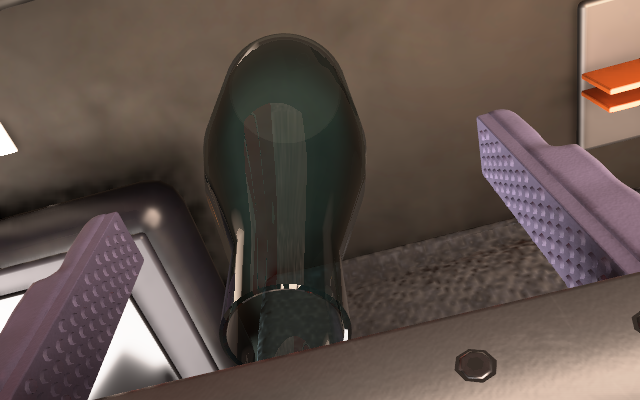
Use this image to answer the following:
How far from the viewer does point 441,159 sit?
0.271m

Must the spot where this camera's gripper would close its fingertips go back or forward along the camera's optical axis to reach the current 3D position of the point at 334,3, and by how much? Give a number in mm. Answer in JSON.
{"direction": "forward", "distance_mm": 75}

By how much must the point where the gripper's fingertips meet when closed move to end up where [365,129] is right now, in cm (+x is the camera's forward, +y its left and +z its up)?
(10.7, -3.0, 3.5)

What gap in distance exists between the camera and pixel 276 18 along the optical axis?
22.9 cm

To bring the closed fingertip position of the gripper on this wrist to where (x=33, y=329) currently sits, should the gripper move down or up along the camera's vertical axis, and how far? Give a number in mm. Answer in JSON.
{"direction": "down", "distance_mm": 31}

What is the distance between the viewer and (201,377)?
0.067 metres

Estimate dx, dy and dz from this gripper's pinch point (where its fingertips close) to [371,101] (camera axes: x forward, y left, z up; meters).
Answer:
(0.100, -0.032, 0.048)

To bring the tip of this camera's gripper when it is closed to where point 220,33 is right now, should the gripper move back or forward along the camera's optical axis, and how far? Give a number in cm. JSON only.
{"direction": "forward", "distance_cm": 7.8}

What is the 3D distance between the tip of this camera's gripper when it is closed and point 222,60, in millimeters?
114

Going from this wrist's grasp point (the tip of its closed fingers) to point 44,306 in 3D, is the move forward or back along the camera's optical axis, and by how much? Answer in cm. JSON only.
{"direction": "back", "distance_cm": 3.8}

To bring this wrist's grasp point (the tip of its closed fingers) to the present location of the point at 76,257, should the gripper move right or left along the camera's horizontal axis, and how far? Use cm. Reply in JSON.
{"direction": "left", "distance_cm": 5.9}

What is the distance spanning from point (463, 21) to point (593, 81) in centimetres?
6.8

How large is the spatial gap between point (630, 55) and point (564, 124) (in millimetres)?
44

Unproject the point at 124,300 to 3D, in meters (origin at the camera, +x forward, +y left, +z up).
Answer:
(0.142, 0.056, -0.029)

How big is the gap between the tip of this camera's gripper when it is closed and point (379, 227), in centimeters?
14.6

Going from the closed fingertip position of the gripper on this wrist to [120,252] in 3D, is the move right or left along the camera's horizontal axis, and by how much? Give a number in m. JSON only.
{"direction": "left", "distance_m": 0.053}

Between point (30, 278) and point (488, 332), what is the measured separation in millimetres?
245

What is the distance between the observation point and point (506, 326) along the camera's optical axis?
61mm

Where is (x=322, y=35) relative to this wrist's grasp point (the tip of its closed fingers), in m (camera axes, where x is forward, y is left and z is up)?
(0.082, -0.007, 0.076)

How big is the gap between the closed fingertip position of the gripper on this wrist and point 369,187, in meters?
0.130
